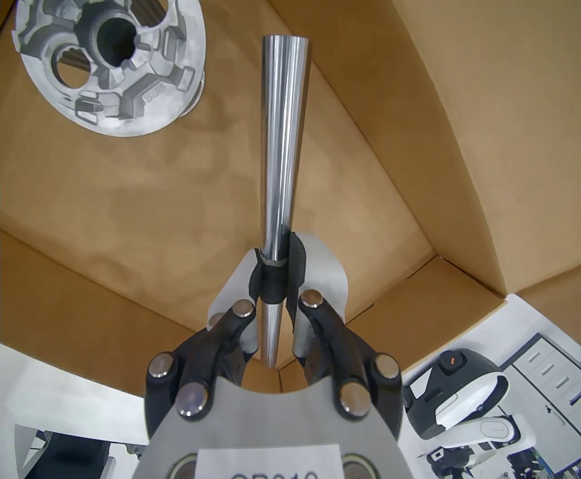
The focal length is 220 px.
Q: How far does the camera sit from the point at (435, 147)?
A: Roughly 9.0cm.
Q: At what distance from the camera does the cast metal hub located at (113, 64) appear?
A: I'd estimate 6.4cm.
Q: Is it the point at (165, 360) or the point at (214, 224) that's closer to the camera?
A: The point at (165, 360), by the look of it.
Q: I need to know: is the point at (412, 13) nearer the camera than the point at (57, 153) is? Return a boolean.
A: true
Q: Report the depth value at the shiny steel rod located at (282, 136).
A: That's 8.4cm.
Q: Depth estimate for the point at (365, 405), please.
A: Depth: 5.4cm.
